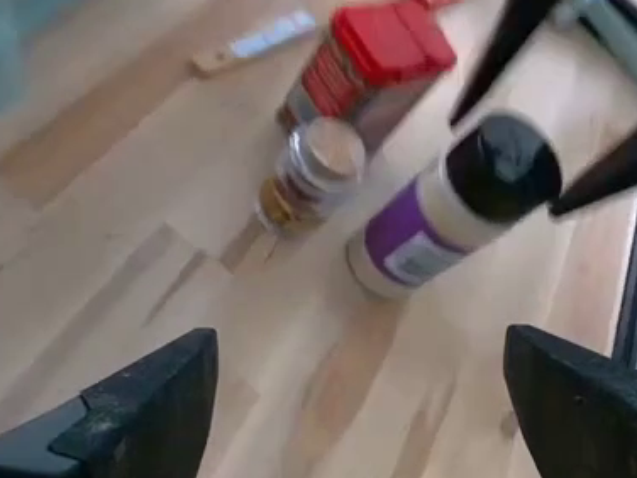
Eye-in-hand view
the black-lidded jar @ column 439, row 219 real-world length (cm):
11.5
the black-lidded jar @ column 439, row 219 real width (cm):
4.3
